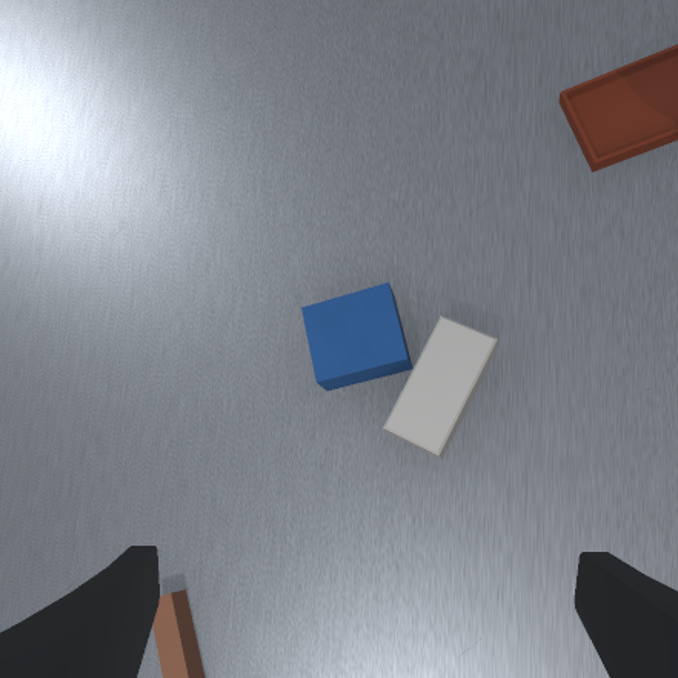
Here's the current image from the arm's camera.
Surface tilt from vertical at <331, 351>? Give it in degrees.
90
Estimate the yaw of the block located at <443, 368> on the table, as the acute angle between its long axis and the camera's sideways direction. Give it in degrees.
62
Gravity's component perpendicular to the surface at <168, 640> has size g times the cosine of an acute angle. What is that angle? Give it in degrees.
0
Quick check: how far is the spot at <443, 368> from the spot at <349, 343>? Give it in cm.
5.8
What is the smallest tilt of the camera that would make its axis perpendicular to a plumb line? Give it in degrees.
69
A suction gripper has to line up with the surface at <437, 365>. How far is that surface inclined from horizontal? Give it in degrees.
0
